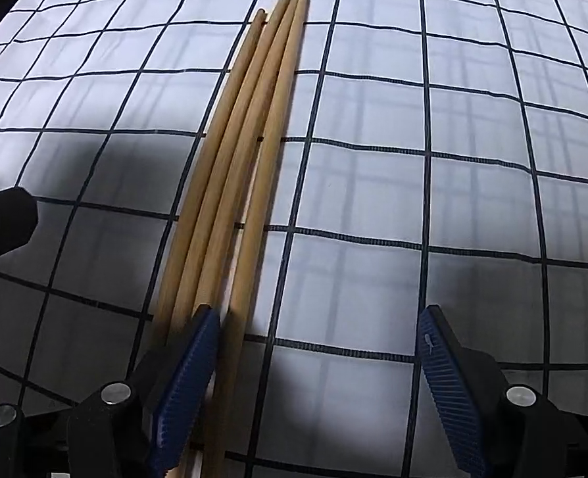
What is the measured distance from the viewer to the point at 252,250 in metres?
0.137

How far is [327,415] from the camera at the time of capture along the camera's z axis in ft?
0.378

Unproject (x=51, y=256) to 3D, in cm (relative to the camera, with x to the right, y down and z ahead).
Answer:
(-10.1, 0.8, 14.7)

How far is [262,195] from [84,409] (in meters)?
0.096

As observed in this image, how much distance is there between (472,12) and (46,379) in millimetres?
270

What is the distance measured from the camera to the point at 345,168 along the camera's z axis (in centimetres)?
15.0

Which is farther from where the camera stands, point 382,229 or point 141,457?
point 382,229

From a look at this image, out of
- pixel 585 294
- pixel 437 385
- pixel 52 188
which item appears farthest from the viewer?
pixel 52 188

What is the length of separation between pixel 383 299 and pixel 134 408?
84 millimetres

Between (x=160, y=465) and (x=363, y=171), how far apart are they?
119mm

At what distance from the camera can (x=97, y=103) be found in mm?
180

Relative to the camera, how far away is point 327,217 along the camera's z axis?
0.142m

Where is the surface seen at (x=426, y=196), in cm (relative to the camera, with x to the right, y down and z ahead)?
(4.8, -1.5, 14.2)

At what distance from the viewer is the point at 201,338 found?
4.18 inches

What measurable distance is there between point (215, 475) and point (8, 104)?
0.750 ft

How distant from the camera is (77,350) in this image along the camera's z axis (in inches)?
5.14

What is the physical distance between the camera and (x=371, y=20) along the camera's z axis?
184 mm

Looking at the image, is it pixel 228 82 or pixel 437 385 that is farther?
pixel 228 82

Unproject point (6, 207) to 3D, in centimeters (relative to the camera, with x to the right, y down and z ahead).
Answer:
(-8.5, -0.8, 9.8)

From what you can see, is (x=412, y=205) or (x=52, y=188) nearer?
(x=412, y=205)

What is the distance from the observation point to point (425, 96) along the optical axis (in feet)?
0.527

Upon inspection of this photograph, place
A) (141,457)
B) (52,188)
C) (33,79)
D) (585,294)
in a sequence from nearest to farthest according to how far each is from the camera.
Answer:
1. (141,457)
2. (585,294)
3. (52,188)
4. (33,79)

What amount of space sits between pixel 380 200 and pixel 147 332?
0.095 m
